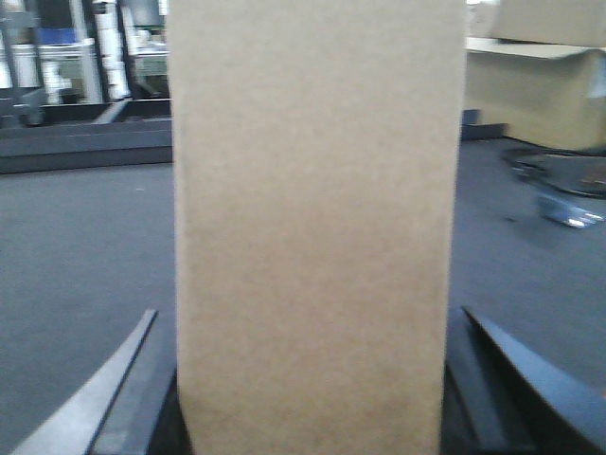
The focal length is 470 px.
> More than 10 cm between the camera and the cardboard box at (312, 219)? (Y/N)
N
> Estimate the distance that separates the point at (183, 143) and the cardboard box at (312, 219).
~2.7 cm
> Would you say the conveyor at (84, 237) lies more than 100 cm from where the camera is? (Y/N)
N
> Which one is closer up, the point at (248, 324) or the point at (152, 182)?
the point at (248, 324)
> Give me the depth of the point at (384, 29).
~8.1 cm
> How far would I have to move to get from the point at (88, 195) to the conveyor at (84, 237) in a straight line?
~21.0 cm
